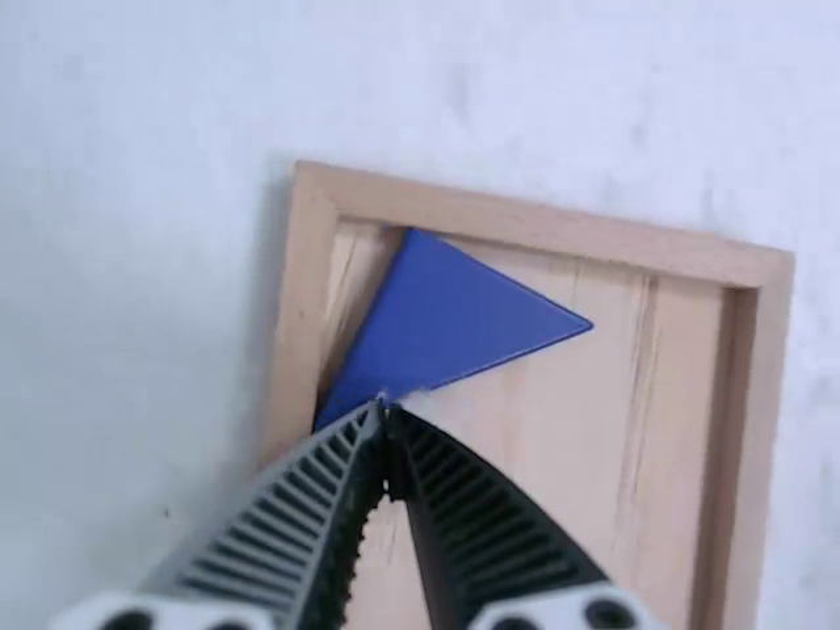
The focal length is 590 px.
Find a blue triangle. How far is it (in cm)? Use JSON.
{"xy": [440, 322], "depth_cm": 13.1}
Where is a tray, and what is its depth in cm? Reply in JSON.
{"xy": [551, 227], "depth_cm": 13.8}
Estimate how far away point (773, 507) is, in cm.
15.5
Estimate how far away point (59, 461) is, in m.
0.12
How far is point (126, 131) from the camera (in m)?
0.12
